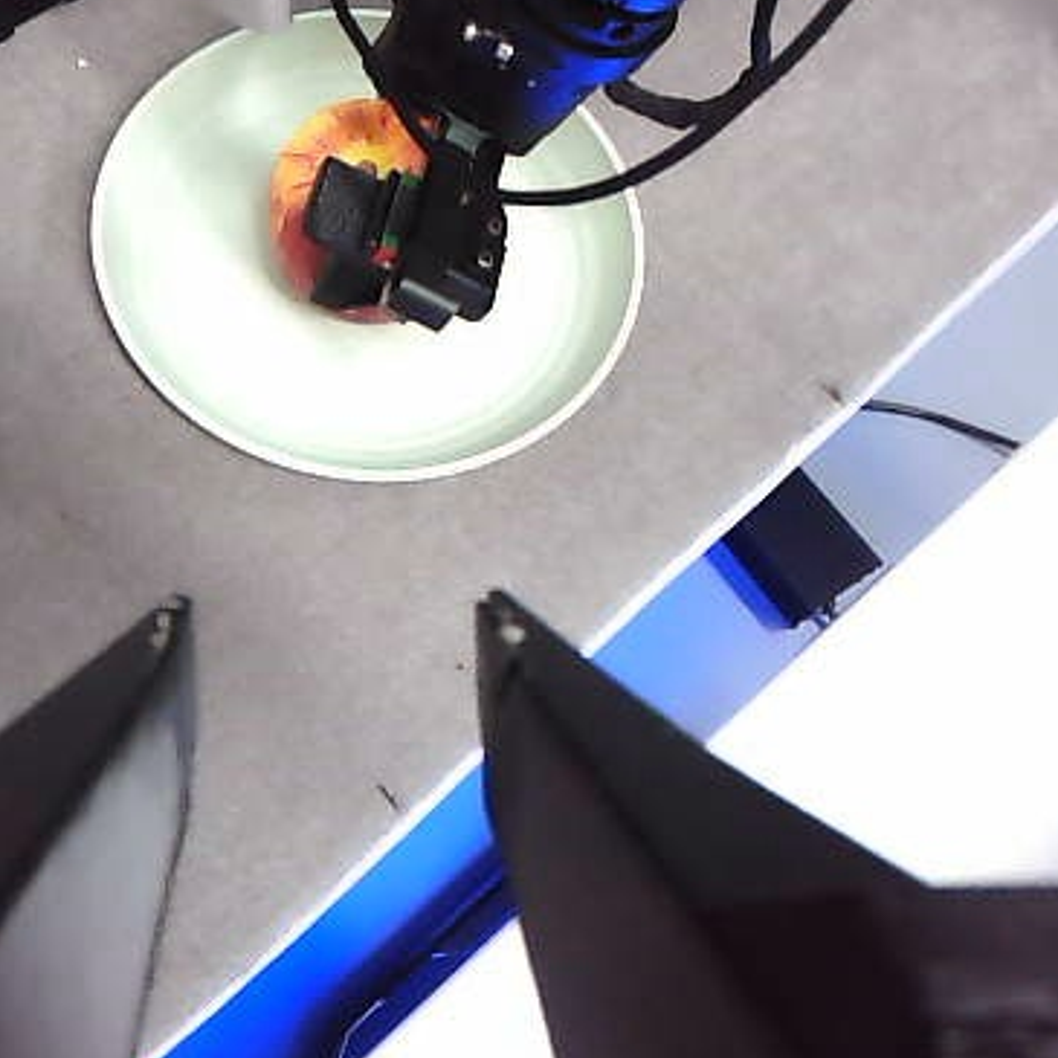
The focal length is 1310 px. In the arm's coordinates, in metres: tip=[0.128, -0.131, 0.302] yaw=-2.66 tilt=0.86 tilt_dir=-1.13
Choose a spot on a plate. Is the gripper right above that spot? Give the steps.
Plate: pixel (256, 343)
Where the gripper would land: (291, 970)
Error right in the picture: about -0.015 m
Error up in the picture: about 0.204 m
Picture right, in the arm's axes = (cos(yaw), sin(yaw)) = (cos(-2.66), sin(-2.66)) = (-0.886, -0.463)
Picture up, in the arm's axes = (-sin(yaw), cos(yaw)) = (0.463, -0.886)
Move = error right * picture right + error up * picture up = -0.015 * (-0.886, -0.463) + 0.204 * (0.463, -0.886) = (0.108, -0.174) m
New position = tip + move = (0.128, -0.131) + (0.108, -0.174) = (0.236, -0.305) m
Distance to move = sqrt(0.108^2 + (-0.174)^2) = 0.205 m
Lined up (within 0.02 m)? 0.205 >= 0.02, so no
